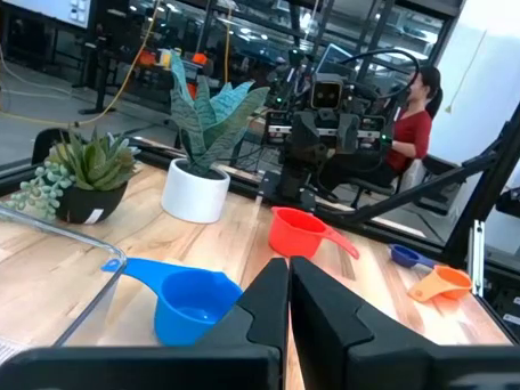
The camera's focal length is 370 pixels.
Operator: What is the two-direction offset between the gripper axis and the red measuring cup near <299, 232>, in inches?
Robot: 2.2 inches right and 6.3 inches down
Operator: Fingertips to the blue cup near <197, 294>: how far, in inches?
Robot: About 10.6 inches
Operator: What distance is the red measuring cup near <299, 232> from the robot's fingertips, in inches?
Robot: About 17.3 inches
